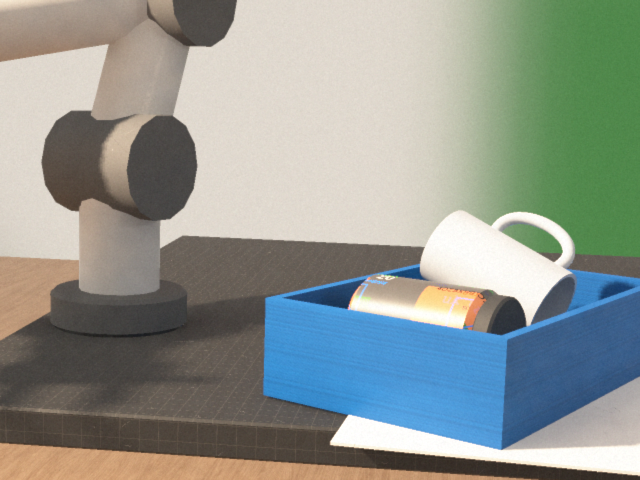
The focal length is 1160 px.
> I'm checking: pixel [231, 294] further than 87 centimeters from the camera? Return JSON.
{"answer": true}
> How much distance separates the camera from the mug at [502, 262], in centimetres? Return JSON.
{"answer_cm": 91.3}
> Compute the depth of pixel [58, 263] in camera coordinates. Measure in centimetres. Return JSON.
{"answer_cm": 567.1}
> Could you check which is nearer to the camera, pixel [137, 35] or pixel [322, 315]? Return JSON.
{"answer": "pixel [322, 315]"}
